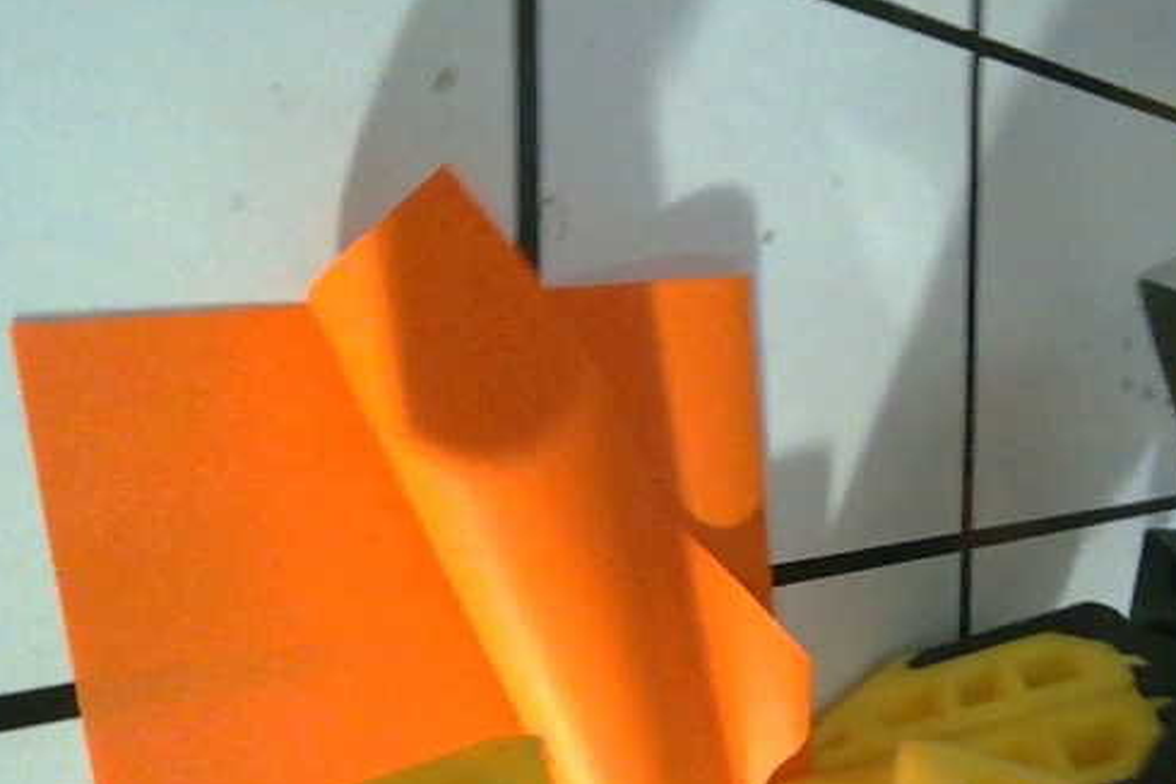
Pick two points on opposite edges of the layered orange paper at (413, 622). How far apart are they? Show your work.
Actual span: about 9.6 cm
Opposite edges: (77, 675), (766, 568)
Span in the image = sqrt((766 - 77)^2 + (675 - 568)^2) = 697 px
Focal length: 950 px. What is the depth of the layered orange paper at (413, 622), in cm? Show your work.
Distance from the camera = focal length * actual span / span in the image = 950 * 9.6 / 697 = 13.1 cm
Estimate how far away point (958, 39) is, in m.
0.18
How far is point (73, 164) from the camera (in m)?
0.10
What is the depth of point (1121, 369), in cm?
23.1
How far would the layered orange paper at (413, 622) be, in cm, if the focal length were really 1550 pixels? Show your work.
Distance from the camera = focal length * actual span / span in the image = 1550 * 9.6 / 697 = 21.3 cm
